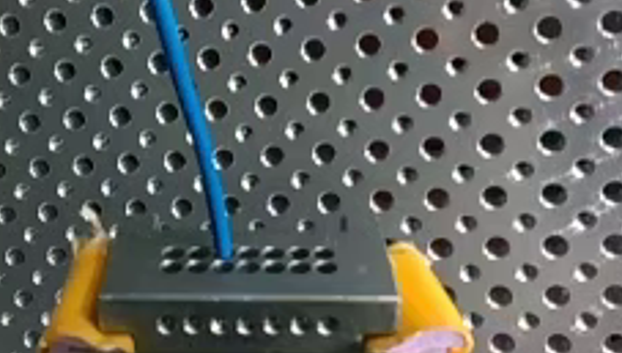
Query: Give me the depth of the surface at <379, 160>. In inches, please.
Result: 12.3
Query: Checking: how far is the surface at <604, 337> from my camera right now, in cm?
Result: 32.1
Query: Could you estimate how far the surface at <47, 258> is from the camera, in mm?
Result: 348
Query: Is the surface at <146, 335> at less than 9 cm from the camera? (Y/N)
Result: N
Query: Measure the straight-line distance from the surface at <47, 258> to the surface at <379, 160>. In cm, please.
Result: 14.9
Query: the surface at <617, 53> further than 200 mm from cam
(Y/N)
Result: Y
